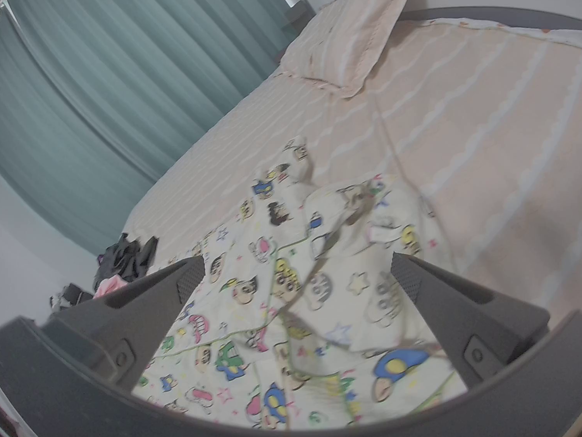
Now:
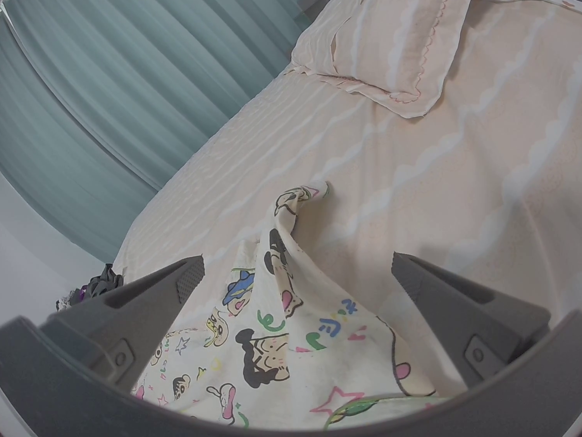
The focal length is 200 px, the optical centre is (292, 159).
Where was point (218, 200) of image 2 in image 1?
[235, 158]
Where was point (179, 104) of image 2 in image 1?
[179, 101]
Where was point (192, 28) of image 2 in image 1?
[193, 34]
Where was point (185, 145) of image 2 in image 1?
[184, 138]
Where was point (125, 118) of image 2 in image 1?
[128, 113]
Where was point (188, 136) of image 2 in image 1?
[187, 130]
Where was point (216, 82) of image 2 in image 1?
[213, 82]
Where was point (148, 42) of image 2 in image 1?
[153, 45]
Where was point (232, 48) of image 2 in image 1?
[227, 53]
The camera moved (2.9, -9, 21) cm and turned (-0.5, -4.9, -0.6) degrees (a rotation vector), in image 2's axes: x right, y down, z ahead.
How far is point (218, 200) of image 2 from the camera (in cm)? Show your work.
Match in image 1: (235, 158)
Lens distortion: small
With the camera's turn undone = (235, 158) rotated by (0.5, 4.9, 0.6) degrees = (253, 156)
Disparity in y = 156 − 200 = -44 px
Pixels from centre = 156 − 159 = -3 px
Depth = (focal length × move down − pixels from centre × move ahead) ÷ disparity = (200 × (-9) − (-3) × 21) ÷ (-44) = (-1800 − (-63)) ÷ (-44) = -1737 ÷ (-44) = 39.5 cm
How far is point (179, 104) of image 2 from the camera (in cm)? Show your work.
Match in image 1: (179, 101)
Lens distortion: too large to triangulate
Depth ≈ 120.8 cm
